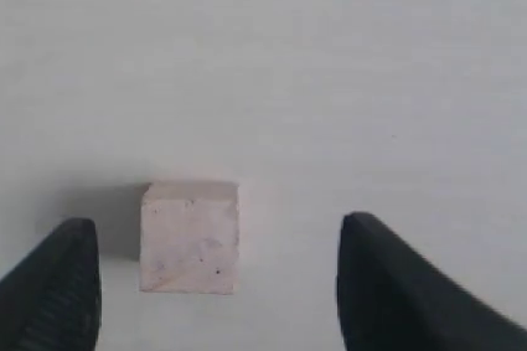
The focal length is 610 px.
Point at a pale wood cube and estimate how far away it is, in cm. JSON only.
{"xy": [190, 217], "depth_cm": 24.5}
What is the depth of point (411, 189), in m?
0.283
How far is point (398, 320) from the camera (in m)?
0.088
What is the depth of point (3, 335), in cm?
7.7
